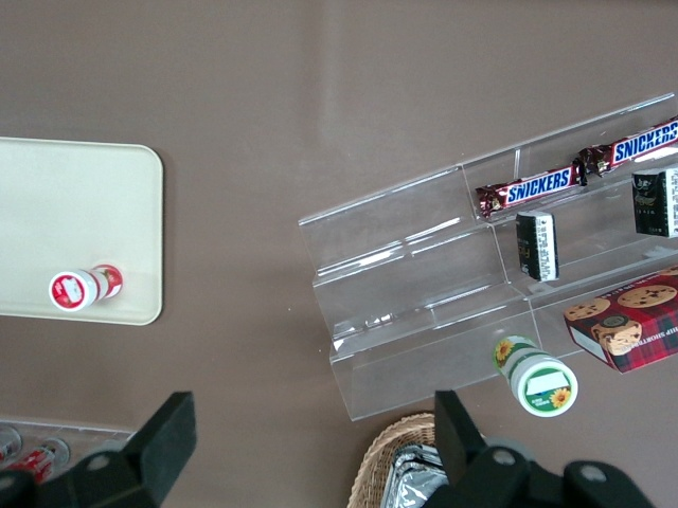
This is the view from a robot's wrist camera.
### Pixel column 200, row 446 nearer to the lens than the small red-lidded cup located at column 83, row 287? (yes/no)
No.

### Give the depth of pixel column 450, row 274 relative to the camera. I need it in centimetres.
59.3

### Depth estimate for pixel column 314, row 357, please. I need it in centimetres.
62.2

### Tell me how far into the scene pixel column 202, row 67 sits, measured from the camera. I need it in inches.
22.3

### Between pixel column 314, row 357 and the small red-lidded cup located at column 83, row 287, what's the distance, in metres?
0.317

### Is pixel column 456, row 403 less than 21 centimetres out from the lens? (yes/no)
Yes.

